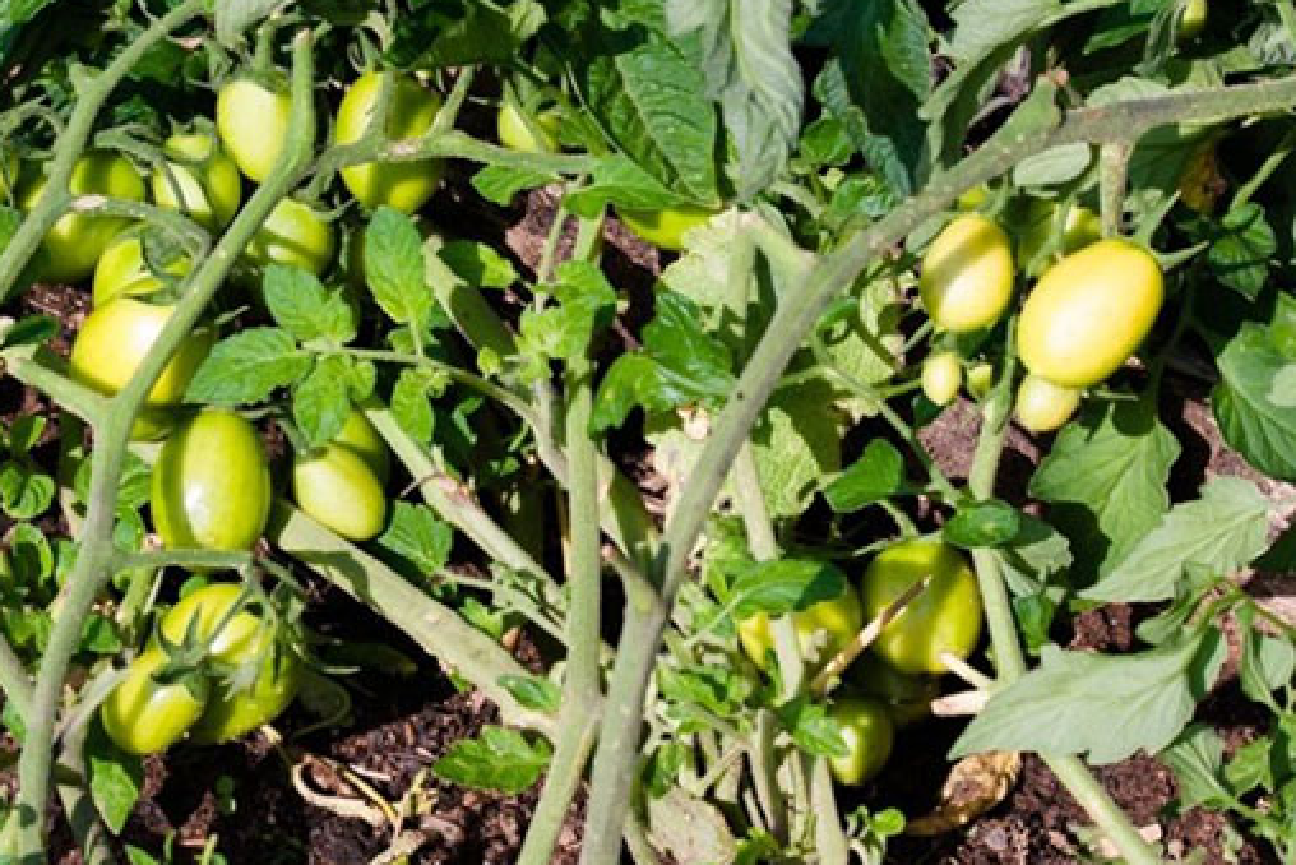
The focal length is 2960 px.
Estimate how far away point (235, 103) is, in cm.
117.9
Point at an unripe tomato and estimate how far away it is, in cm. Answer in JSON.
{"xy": [235, 659], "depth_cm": 110.3}
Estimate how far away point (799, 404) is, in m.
1.211
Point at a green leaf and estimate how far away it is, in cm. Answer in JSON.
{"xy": [1098, 702], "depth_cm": 106.4}
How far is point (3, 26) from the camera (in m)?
1.197
